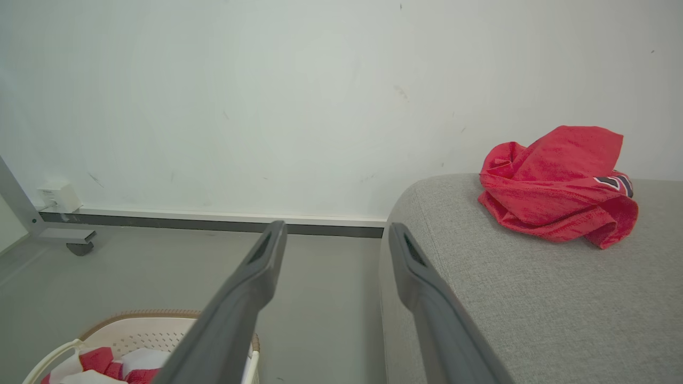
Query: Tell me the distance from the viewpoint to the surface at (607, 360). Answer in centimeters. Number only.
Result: 17.1
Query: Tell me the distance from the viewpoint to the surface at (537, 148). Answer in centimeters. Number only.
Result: 33.1
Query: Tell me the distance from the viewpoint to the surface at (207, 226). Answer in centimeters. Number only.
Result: 83.9
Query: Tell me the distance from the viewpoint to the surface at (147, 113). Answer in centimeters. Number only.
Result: 65.3
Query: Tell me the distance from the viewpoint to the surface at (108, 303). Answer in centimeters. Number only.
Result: 61.5
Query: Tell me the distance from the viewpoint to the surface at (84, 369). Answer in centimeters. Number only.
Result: 36.9
